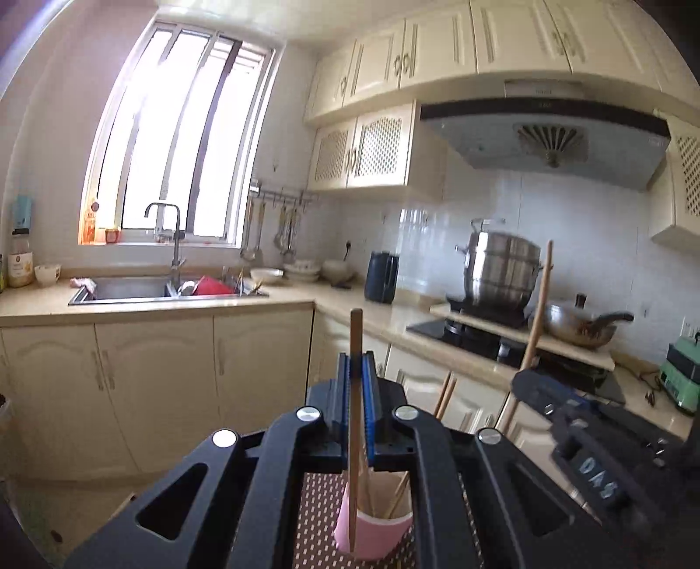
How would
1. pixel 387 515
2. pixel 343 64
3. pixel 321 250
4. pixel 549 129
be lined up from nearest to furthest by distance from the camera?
1. pixel 387 515
2. pixel 549 129
3. pixel 343 64
4. pixel 321 250

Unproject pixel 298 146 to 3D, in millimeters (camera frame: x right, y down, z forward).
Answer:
(-339, -912, 1483)

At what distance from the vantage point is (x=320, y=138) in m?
1.507

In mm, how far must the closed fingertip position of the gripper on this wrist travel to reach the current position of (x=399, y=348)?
730

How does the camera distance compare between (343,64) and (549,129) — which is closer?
(549,129)

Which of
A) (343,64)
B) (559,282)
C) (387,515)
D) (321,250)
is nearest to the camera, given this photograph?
(387,515)

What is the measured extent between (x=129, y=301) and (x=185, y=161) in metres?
0.891

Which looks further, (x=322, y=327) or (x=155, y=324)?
(x=322, y=327)

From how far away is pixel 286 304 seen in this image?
3.379 ft

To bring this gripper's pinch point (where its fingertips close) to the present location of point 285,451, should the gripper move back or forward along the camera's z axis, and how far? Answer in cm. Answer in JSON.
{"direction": "back", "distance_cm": 7.0}

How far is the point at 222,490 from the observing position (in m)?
0.047

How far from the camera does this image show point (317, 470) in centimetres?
6.6

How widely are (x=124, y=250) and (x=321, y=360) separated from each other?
1.101 meters

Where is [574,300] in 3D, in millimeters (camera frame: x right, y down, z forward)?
(935, 35, 847)

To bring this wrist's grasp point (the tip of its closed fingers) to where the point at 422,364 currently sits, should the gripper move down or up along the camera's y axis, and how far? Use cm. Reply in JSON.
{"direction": "down", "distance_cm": 18.3}

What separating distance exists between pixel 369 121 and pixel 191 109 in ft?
3.310

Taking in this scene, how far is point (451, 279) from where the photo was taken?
131.9 cm

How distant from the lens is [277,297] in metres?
1.068

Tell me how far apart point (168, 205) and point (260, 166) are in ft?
2.007

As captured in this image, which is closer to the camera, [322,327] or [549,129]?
[549,129]

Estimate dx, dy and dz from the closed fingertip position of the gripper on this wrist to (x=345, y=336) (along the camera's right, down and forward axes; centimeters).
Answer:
(-2.5, 13.1, 88.0)

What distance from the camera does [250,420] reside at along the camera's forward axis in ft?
3.325

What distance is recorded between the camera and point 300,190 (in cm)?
157.3

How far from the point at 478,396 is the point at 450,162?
1.154 metres

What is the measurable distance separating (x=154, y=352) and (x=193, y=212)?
87.9cm

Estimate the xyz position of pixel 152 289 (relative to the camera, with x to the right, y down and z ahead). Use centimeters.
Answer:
(-94.6, -1.6, 101.7)

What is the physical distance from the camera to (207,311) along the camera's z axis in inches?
31.72
